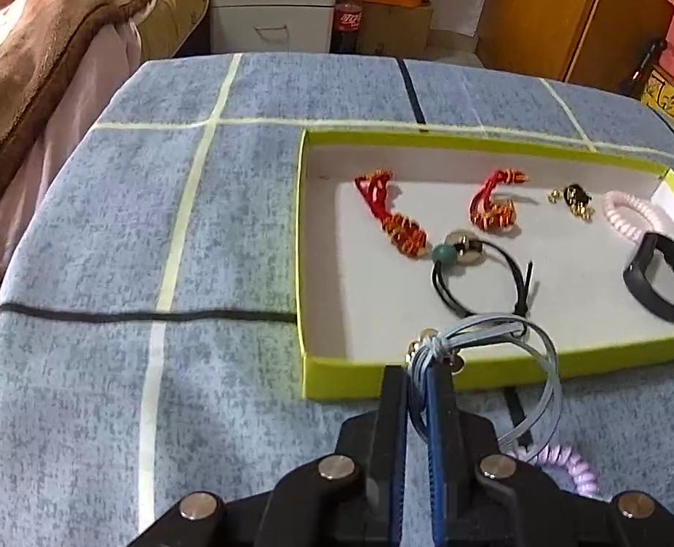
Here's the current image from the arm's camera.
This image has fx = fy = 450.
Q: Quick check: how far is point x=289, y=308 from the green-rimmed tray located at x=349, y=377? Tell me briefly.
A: ~5.8 cm
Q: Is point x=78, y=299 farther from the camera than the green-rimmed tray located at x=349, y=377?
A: yes
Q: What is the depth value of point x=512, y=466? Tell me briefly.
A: Somewhere near 7.3 cm.
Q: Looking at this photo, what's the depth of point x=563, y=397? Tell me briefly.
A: Its depth is about 18.0 cm.
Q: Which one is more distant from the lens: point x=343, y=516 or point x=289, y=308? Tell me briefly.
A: The more distant is point x=289, y=308.
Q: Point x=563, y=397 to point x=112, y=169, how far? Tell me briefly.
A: It comes to 29.4 cm.
